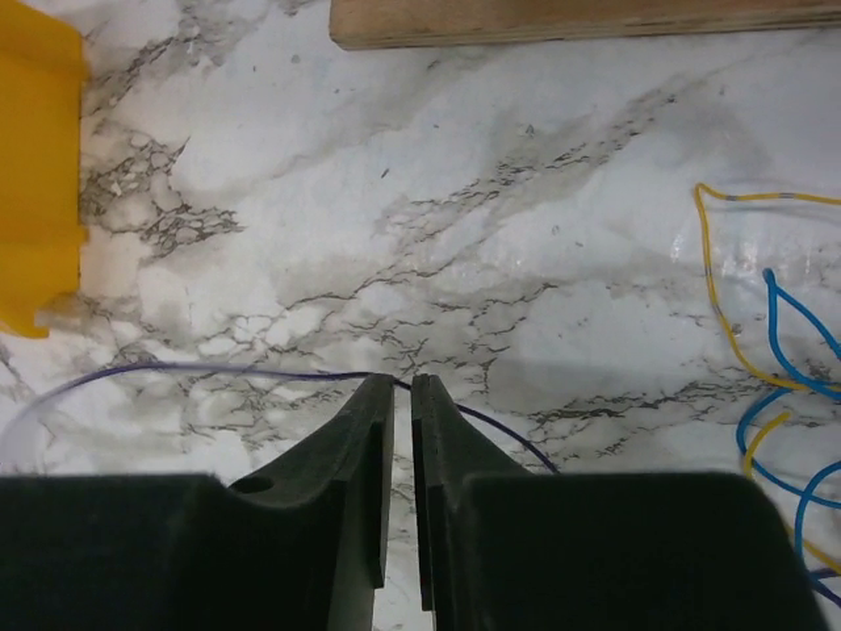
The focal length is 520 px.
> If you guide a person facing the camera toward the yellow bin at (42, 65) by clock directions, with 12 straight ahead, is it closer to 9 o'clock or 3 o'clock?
3 o'clock
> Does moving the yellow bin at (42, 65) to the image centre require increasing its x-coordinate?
yes
